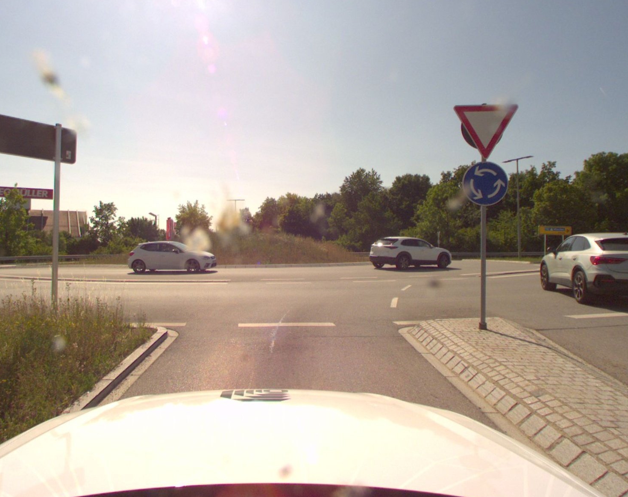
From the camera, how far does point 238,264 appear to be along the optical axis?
69.1ft

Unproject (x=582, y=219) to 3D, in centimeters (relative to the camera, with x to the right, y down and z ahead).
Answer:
(2757, -316, 4891)

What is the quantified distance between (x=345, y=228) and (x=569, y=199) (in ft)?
88.6

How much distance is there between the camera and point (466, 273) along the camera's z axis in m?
18.5

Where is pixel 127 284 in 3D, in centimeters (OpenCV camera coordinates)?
(-613, 117, 1276)

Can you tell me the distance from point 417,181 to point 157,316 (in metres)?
69.6

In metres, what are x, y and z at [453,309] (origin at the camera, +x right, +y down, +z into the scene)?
(2.63, 1.18, 8.77)

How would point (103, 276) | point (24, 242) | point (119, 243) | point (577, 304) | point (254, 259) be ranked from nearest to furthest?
point (577, 304) → point (103, 276) → point (254, 259) → point (24, 242) → point (119, 243)

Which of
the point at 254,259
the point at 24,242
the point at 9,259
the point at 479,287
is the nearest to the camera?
the point at 479,287

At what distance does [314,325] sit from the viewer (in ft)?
22.5

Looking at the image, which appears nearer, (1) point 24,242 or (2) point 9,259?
(2) point 9,259

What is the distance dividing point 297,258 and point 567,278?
17.5 metres

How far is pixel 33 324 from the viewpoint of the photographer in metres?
4.48

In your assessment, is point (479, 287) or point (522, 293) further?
point (479, 287)

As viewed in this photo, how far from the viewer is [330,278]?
15276 millimetres

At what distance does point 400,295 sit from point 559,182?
157ft

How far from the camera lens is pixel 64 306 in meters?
5.36

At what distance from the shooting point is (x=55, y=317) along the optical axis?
204 inches

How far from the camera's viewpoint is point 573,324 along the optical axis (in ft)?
24.7

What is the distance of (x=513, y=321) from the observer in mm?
6829

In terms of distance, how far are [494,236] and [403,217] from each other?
2350 cm

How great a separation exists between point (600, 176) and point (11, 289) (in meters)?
67.2
